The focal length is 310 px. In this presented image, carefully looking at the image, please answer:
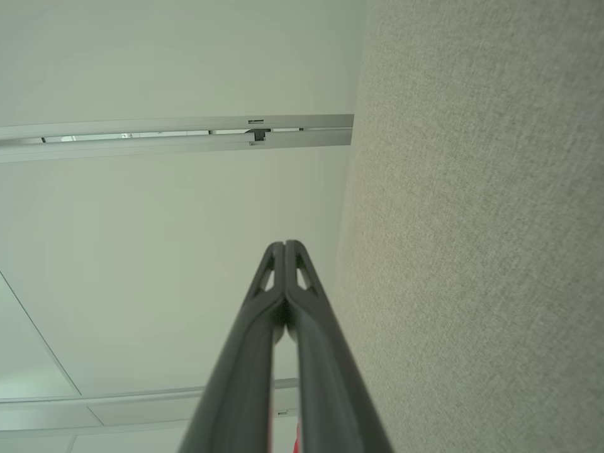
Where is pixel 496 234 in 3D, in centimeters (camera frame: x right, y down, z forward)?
(10.4, 0.5, 17.4)

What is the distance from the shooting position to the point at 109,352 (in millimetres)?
907

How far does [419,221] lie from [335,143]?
0.471 metres

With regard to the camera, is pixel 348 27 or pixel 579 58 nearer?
pixel 579 58

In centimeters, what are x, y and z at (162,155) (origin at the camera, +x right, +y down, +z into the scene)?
(-30.0, -15.4, 63.7)

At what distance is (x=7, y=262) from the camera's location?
70.4cm

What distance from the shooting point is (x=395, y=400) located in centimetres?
30.3

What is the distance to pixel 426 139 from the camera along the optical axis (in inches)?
9.34

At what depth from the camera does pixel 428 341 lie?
24.1 cm

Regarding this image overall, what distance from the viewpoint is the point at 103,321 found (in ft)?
2.770

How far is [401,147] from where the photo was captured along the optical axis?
277 millimetres

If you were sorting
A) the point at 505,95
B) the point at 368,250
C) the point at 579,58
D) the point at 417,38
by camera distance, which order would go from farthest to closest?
the point at 368,250, the point at 417,38, the point at 505,95, the point at 579,58

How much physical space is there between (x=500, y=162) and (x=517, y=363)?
0.338 feet

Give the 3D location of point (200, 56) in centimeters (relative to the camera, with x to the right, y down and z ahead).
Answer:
(-19.0, -31.9, 55.7)

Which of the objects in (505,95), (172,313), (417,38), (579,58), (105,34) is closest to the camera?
(579,58)

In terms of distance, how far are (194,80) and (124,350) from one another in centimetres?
82.8

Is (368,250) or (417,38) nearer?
(417,38)

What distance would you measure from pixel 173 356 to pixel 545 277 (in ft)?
3.412

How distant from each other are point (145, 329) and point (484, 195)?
3.135ft

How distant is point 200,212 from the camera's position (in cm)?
71.7

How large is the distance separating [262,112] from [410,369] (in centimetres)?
53.4

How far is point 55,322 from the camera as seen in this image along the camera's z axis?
0.821 metres

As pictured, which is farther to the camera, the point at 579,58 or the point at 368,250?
the point at 368,250
